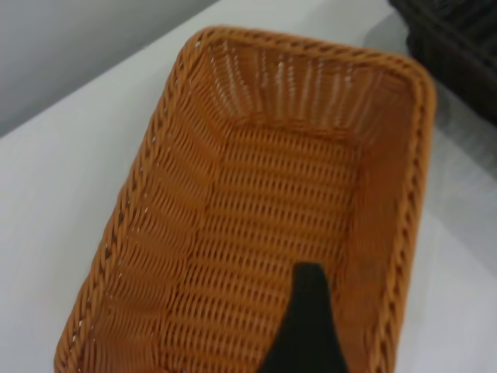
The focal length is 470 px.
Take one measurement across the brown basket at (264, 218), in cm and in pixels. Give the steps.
Physical span: about 20.0 cm
Edge pixels: (118, 194), (415, 244)
Apparent span = sqrt((415 - 118)^2 + (244 - 194)^2) = 301 px
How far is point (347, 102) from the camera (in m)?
0.388
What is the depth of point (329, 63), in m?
0.361
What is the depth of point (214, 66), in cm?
39.3
